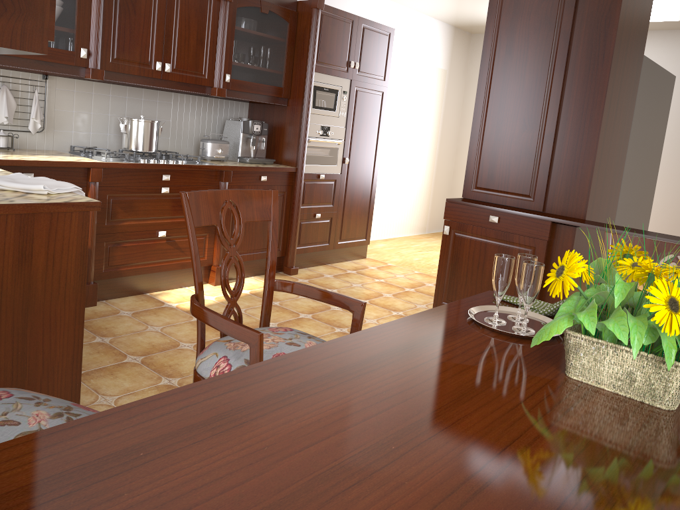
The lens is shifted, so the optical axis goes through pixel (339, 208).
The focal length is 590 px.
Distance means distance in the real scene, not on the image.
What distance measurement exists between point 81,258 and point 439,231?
5.86 m

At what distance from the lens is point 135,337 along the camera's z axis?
2.91 meters

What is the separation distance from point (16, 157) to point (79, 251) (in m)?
1.36

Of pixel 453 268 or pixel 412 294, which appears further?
pixel 412 294

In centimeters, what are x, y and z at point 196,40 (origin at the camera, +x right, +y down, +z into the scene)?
(-90, -106, 369)

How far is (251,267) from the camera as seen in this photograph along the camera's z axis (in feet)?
13.9

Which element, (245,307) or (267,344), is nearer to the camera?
(267,344)

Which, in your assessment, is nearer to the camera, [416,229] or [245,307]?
[245,307]

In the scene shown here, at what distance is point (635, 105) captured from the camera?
11.4ft

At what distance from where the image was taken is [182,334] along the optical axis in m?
3.02

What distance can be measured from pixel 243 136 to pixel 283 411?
11.8ft

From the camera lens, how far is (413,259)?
18.1ft

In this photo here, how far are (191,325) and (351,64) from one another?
247cm

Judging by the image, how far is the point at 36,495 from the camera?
56 cm

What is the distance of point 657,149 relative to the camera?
4060 mm

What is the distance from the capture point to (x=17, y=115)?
3.40 m

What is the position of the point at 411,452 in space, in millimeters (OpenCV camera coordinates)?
(87, 297, 714)

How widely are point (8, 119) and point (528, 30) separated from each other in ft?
9.66

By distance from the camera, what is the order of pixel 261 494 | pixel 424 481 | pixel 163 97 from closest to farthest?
pixel 261 494, pixel 424 481, pixel 163 97

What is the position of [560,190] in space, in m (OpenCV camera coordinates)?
(1.20, -0.10, 3.20)

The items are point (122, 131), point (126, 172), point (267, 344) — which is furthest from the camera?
point (122, 131)

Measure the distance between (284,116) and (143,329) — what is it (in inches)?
79.2

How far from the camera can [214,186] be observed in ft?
12.6
